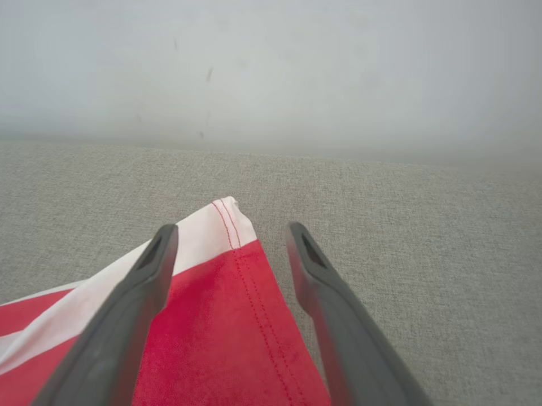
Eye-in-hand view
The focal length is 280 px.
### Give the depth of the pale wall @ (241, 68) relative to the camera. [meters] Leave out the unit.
0.319

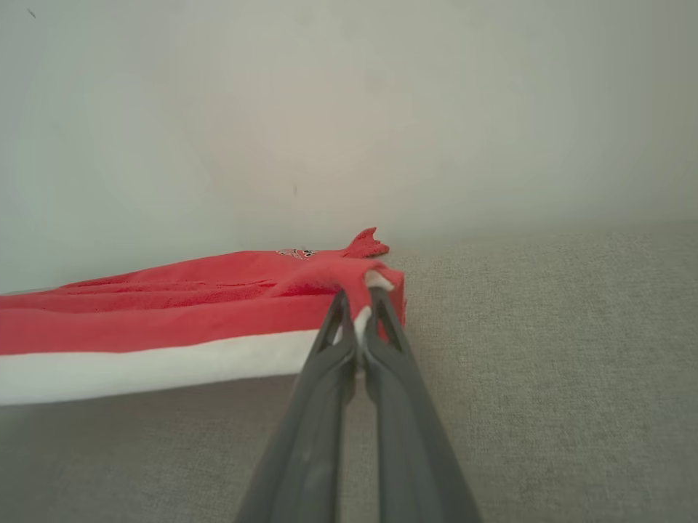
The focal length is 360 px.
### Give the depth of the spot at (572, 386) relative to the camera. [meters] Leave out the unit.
0.181

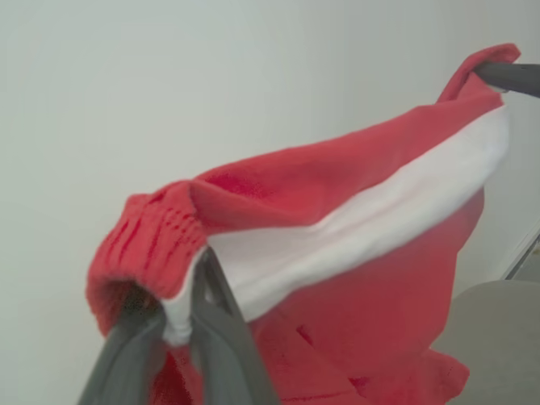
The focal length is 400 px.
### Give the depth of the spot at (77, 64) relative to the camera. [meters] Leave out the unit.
0.338

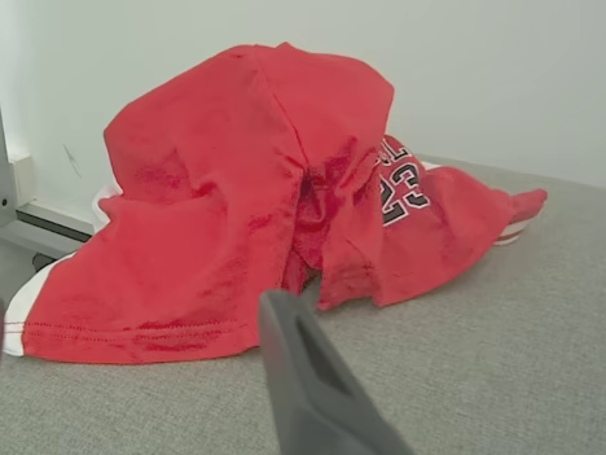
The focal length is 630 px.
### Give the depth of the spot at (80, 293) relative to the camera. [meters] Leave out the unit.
0.325

